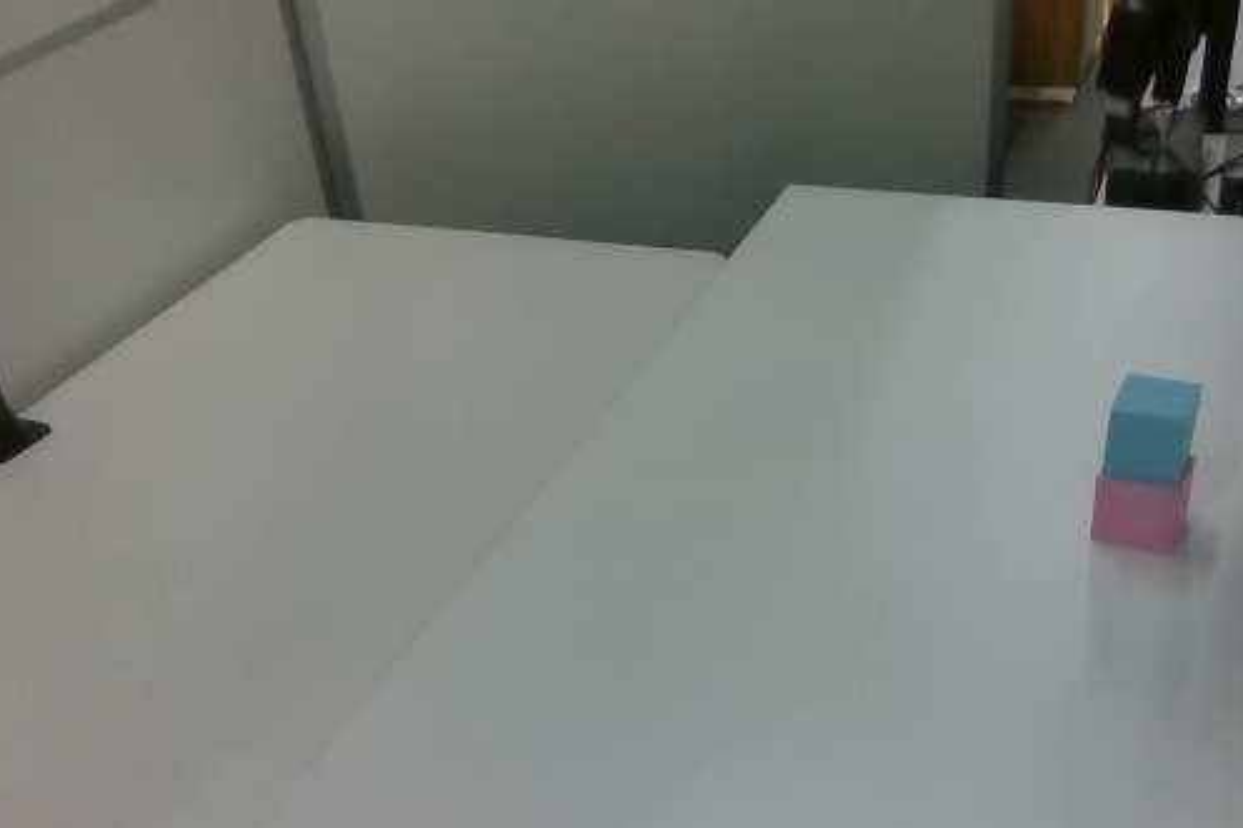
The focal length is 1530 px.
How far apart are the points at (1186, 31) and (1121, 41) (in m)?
0.104
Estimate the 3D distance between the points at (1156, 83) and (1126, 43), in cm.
13.3
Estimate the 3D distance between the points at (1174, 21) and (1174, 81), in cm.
9.7
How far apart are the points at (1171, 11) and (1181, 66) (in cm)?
8.7
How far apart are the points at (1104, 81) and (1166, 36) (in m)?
0.052
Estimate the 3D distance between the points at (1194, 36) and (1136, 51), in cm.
10.7
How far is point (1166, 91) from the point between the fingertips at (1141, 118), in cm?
4.4
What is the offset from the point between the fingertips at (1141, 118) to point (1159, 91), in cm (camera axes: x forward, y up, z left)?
2.6, 2.9, -2.1
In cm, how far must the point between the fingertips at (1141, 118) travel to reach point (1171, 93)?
4.4
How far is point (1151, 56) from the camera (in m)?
1.035
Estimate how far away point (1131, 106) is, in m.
1.054
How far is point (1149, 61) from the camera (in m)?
1.035
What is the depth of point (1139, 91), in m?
1.039
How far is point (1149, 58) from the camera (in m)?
1.035
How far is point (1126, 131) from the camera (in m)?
1.066
